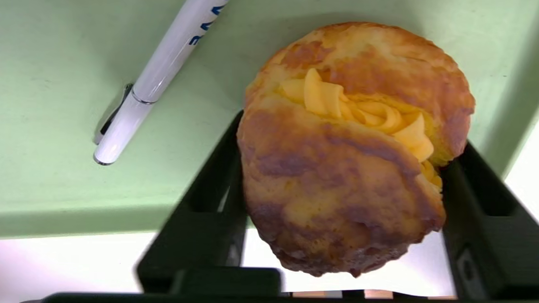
Q1. Which is closest to the camera between the white pen and the golden-brown pastry? Tell me briefly.
A1. The golden-brown pastry is the nearer one.

Q2. Ignore everything else; how wide is the golden-brown pastry? Tell me briefly.
A2. Looks like 0.057m.

Q3. How far from the golden-brown pastry seen at column 347, row 156 is the white pen seen at column 185, row 44? Tell me briefly.
A3. It's about 0.061m.

